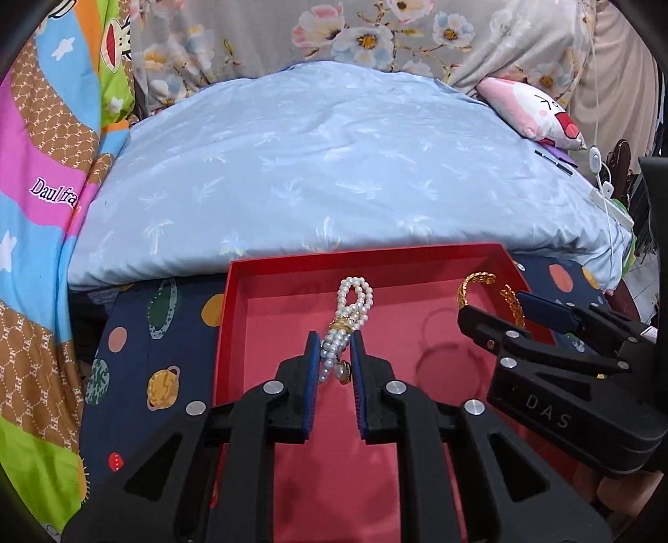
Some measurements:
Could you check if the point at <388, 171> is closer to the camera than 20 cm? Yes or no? no
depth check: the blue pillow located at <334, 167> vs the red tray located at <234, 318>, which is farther My answer is the blue pillow.
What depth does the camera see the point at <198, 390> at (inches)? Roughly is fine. The depth is 6 in.
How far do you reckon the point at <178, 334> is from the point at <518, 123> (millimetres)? Somewhere around 974 mm.
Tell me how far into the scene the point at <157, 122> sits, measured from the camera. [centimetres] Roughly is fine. Looks like 47 cm.
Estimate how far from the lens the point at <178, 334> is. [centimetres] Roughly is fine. That's 20 cm.
